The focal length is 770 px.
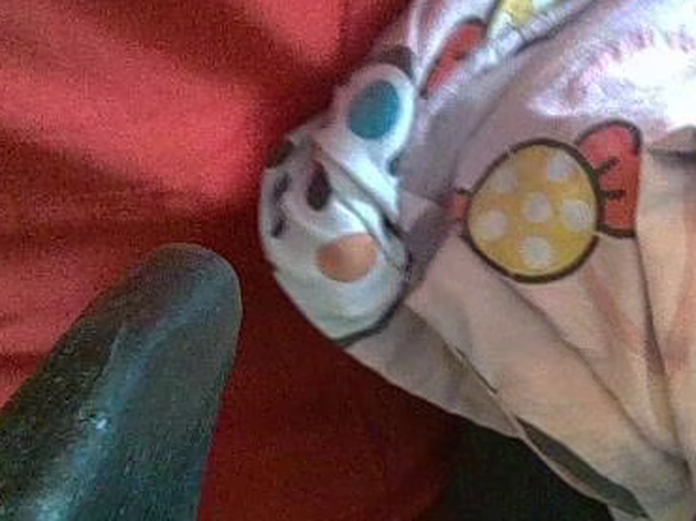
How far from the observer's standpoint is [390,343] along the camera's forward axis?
0.39 meters

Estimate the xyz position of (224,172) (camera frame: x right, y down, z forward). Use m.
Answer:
(-0.054, -0.039, 0.342)

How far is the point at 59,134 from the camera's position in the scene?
26.8 centimetres

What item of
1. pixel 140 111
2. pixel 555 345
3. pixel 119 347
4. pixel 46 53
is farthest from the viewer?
pixel 555 345

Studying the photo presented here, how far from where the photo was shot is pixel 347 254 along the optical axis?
36.9 cm

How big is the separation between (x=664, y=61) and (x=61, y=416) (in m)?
0.37

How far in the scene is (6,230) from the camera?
0.964 feet

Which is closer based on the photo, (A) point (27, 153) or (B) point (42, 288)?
(A) point (27, 153)

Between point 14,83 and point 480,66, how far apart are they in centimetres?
21.9

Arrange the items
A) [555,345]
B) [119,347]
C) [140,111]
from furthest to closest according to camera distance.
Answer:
1. [555,345]
2. [140,111]
3. [119,347]

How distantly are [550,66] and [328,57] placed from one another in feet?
0.38

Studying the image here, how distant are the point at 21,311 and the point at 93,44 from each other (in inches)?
5.18

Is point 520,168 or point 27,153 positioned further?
point 520,168

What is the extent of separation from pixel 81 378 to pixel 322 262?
30.2 cm

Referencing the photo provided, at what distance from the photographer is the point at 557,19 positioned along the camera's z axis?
39.2 cm

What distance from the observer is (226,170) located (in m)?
0.34

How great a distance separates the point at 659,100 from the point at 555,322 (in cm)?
11.9

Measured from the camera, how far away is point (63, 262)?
323 mm

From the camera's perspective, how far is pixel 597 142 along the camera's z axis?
1.151 ft

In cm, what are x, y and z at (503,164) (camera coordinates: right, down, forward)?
(7.6, -4.7, 37.2)

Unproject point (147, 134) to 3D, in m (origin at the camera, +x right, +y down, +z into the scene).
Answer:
(-0.075, -0.047, 0.295)

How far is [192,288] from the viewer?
0.09 m

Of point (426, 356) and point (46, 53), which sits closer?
point (46, 53)
